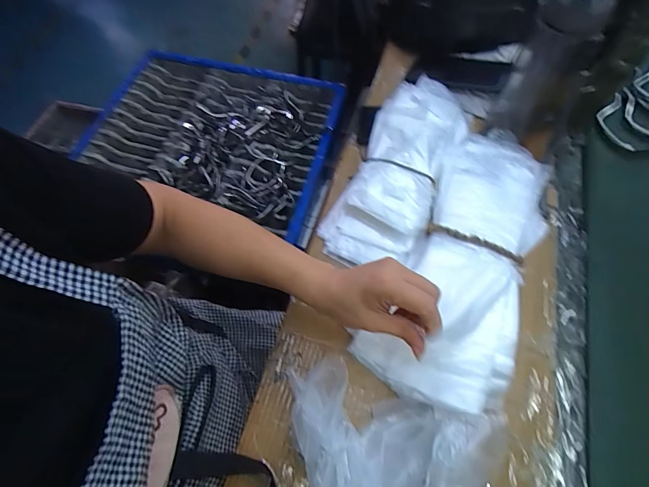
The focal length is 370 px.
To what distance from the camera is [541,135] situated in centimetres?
57.8

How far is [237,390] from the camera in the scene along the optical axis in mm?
478

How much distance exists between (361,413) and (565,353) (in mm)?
248

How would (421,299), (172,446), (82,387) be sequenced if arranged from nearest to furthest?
1. (82,387)
2. (421,299)
3. (172,446)

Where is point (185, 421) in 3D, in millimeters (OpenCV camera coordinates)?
(-146, 186, 389)

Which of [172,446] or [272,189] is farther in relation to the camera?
[272,189]

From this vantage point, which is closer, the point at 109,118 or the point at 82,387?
the point at 82,387

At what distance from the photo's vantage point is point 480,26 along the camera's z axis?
25.04 inches

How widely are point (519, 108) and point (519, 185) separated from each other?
0.165m

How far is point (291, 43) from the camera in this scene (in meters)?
1.920

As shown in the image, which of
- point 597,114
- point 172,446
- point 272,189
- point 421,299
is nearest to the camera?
point 421,299

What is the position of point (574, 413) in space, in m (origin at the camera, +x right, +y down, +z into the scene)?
(0.271, 0.185, 0.402)

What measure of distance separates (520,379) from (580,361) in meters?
0.077

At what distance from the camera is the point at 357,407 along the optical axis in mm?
415

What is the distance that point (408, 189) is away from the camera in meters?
0.506

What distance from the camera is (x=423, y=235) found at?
475 millimetres

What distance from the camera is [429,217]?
0.490 metres

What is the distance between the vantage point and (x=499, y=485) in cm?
37.8

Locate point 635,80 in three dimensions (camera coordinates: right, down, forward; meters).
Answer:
(0.508, -0.267, 0.606)

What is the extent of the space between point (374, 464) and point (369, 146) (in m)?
0.409

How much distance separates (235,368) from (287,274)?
0.192 metres

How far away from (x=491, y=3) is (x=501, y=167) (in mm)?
344

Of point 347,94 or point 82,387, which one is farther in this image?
point 347,94
